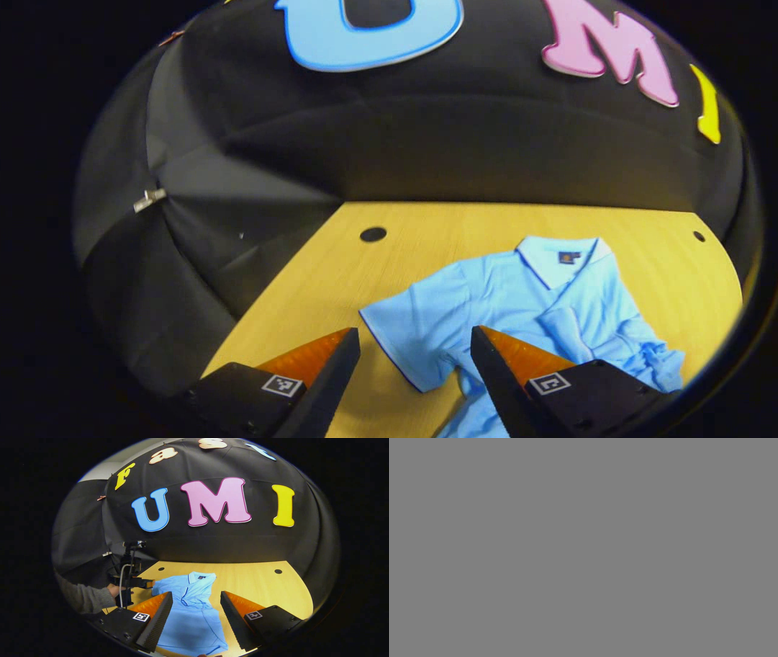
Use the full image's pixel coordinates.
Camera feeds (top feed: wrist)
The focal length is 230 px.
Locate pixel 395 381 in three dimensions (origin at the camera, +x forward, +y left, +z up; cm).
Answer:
(18.5, -0.1, -19.2)

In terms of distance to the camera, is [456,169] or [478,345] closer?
[478,345]

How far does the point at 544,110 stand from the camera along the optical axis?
272mm

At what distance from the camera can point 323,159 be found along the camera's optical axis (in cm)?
46.5

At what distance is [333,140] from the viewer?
1.385 feet

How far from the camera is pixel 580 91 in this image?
0.217 m

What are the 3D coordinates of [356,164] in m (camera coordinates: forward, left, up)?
(0.466, 0.069, 0.128)

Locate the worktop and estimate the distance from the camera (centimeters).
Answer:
[328, 280], 35.6 centimeters

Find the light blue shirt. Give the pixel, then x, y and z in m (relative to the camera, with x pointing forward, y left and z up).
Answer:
(523, 302), at (0.247, -0.174, -0.124)

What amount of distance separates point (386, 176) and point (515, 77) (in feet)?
1.095

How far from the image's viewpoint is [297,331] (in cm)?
26.4

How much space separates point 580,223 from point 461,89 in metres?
0.371

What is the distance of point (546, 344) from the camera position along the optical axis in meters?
0.173

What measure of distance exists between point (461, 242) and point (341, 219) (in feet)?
0.927

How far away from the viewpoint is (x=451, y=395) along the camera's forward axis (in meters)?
0.156

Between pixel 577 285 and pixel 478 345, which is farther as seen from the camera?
pixel 577 285

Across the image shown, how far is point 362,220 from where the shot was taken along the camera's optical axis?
0.509 meters

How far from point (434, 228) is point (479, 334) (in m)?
0.327

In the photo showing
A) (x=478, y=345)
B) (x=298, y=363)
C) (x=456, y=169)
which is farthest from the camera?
(x=456, y=169)
